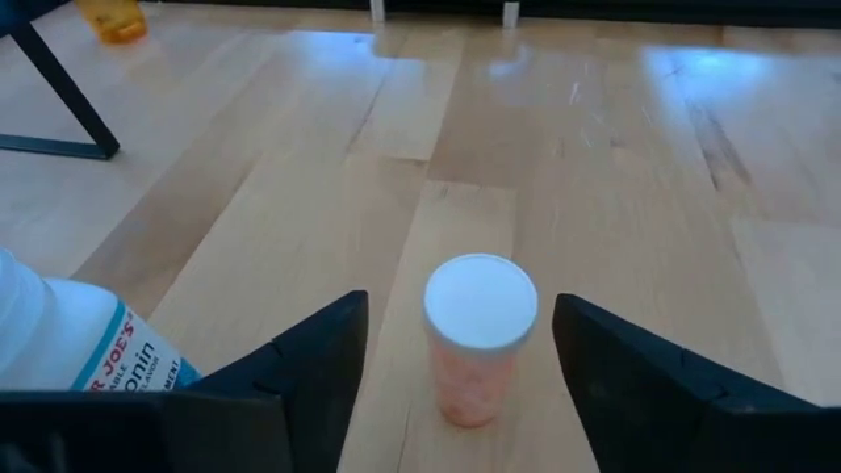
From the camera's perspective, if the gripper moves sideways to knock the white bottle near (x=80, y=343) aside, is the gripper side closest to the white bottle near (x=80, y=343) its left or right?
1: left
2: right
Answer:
1
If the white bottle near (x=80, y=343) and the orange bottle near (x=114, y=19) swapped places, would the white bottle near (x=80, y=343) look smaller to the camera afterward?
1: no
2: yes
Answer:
2
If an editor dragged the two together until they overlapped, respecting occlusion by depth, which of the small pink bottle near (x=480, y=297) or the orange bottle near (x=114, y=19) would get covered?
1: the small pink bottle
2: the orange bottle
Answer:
2
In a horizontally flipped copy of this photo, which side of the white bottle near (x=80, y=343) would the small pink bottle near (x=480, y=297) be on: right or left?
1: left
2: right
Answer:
1
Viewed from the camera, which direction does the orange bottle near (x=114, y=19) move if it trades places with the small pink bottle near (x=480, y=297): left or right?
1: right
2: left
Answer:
1
